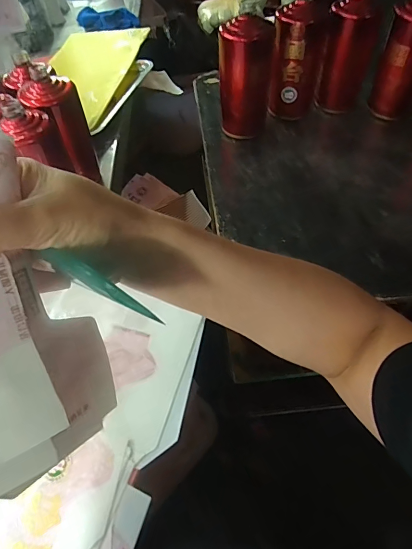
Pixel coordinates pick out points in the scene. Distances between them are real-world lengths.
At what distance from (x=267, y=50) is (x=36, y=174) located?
1.500ft

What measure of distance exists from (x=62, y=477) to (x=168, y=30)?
4.734 ft

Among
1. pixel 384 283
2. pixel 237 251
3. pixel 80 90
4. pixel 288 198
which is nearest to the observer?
pixel 237 251

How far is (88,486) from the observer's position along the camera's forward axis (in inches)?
14.39

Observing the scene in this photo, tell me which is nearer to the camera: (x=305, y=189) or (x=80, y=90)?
(x=305, y=189)

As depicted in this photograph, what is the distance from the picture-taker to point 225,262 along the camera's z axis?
26.6 centimetres

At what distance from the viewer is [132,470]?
0.374 m

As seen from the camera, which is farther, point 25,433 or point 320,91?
point 320,91

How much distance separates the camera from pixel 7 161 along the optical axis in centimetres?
19.4

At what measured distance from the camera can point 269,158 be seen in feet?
1.952

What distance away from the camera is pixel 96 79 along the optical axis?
82.8 cm

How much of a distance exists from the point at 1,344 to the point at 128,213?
0.099 meters

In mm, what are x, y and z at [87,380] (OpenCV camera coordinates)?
(-79, 70, 252)

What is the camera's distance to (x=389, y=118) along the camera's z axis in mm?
629

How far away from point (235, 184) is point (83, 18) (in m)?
0.892

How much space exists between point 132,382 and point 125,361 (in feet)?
0.088

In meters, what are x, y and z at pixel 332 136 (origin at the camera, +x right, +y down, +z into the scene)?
(0.224, -0.244, 0.635)

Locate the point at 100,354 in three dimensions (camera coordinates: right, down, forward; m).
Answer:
(-0.072, 0.054, 0.257)

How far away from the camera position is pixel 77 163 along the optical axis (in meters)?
0.593

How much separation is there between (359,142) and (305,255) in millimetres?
285

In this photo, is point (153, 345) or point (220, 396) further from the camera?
point (220, 396)

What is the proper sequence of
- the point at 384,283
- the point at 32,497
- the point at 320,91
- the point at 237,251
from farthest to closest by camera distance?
the point at 320,91 → the point at 384,283 → the point at 32,497 → the point at 237,251

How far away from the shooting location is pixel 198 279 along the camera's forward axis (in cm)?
26.2
